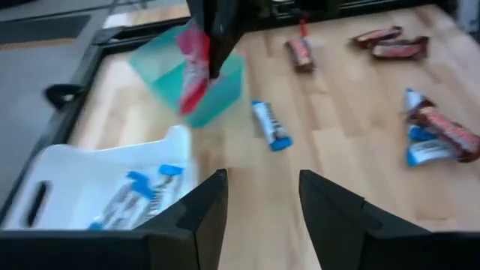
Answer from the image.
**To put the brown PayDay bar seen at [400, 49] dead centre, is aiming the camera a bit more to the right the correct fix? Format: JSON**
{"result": "yes"}

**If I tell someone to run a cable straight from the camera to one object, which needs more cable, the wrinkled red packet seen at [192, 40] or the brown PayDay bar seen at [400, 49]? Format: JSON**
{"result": "the brown PayDay bar"}

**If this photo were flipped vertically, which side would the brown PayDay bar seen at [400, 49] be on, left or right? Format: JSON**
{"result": "right"}

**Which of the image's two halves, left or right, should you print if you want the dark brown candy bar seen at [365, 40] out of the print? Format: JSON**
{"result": "left"}

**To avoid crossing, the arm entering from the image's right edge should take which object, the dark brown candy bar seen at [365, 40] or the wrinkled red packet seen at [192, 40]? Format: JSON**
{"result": "the dark brown candy bar"}

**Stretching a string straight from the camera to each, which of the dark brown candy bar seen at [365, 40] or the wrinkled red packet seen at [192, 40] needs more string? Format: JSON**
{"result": "the dark brown candy bar"}

